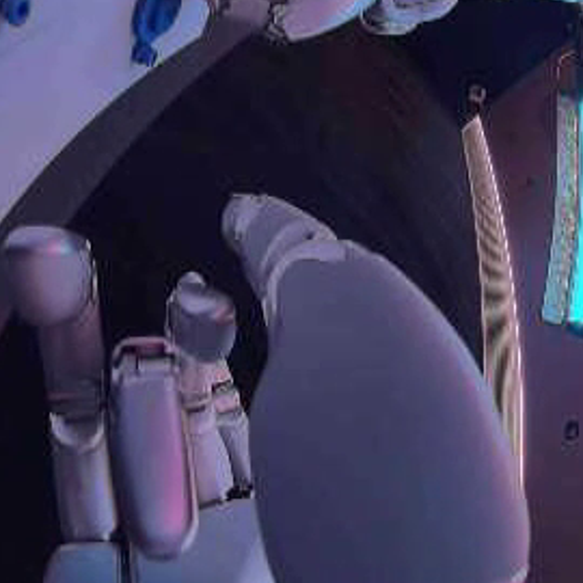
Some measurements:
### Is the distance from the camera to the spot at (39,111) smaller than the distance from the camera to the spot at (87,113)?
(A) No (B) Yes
(B)

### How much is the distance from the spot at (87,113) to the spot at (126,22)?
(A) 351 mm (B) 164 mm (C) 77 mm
(C)

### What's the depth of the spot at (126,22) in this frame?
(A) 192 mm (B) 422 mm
(A)

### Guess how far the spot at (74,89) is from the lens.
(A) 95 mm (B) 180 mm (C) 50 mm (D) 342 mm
(B)

